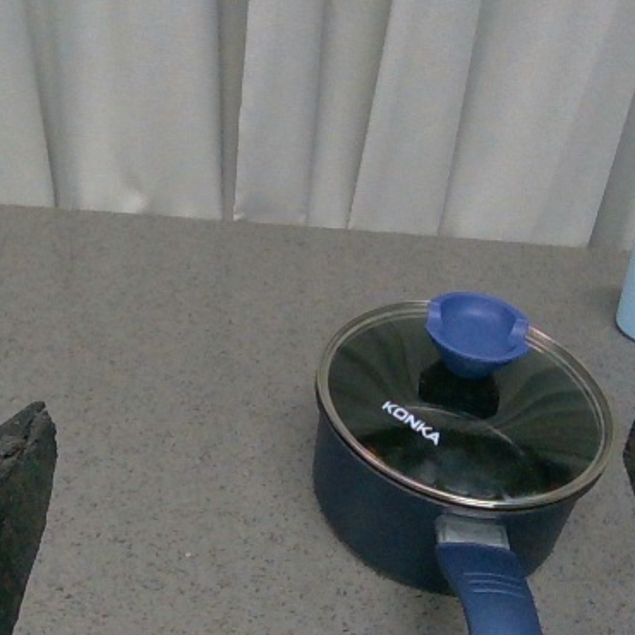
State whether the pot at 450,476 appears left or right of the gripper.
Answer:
right
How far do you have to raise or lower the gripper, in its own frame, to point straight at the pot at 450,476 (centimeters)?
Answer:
down: 17.7 cm
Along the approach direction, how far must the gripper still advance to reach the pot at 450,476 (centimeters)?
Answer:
17.2 cm
